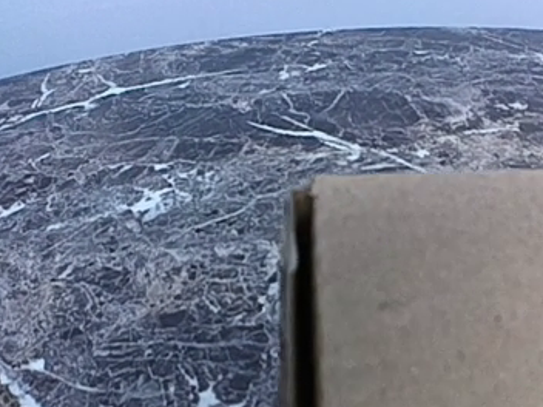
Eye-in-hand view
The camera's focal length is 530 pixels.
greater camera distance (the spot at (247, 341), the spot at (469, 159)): The spot at (469, 159)
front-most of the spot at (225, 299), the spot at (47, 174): The spot at (225, 299)
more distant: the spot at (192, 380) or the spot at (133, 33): The spot at (133, 33)
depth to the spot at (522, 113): 0.345 m
